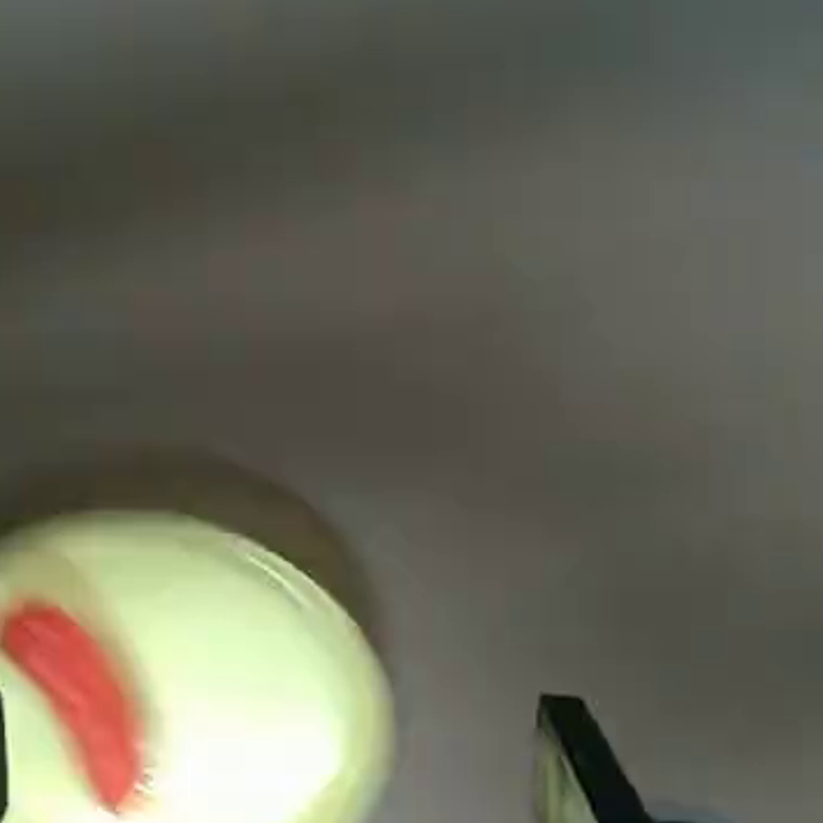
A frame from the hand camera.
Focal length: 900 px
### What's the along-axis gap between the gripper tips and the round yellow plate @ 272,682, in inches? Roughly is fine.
8

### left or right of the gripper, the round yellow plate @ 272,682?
left

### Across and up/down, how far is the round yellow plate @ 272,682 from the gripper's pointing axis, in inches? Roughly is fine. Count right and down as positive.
-1, 3

